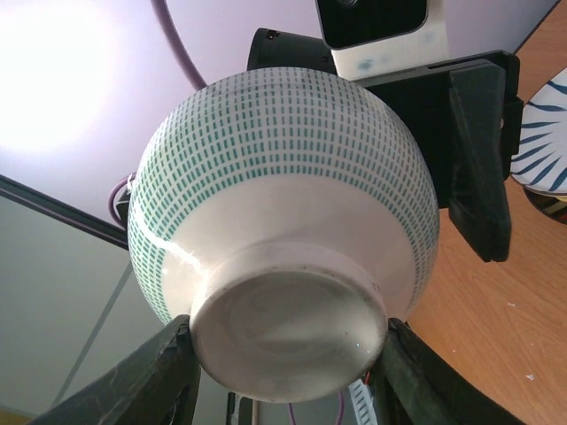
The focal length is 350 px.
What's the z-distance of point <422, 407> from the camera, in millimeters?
approx. 66 millimeters
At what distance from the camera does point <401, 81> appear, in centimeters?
approx. 14.5 centimeters
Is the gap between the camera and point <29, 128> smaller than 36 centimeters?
no
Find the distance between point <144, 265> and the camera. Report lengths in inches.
approx. 4.0 inches
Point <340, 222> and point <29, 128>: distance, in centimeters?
approx. 77.0 centimeters
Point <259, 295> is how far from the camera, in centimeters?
approx. 8.1 centimeters
